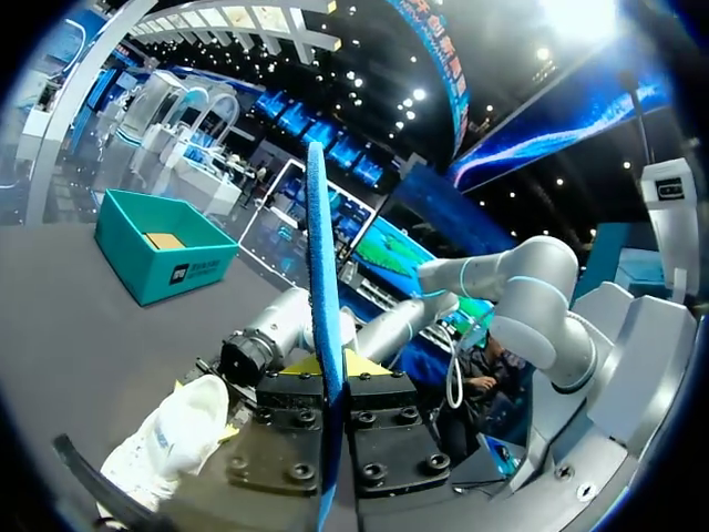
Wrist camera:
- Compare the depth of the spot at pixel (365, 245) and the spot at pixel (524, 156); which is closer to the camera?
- the spot at pixel (365, 245)
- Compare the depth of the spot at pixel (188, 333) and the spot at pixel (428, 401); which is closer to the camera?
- the spot at pixel (188, 333)
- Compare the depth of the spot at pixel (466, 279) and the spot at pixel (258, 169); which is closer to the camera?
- the spot at pixel (466, 279)
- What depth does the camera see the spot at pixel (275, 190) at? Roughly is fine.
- about 6.0 metres
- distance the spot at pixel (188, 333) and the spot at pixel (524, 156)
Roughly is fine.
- about 5.5 metres
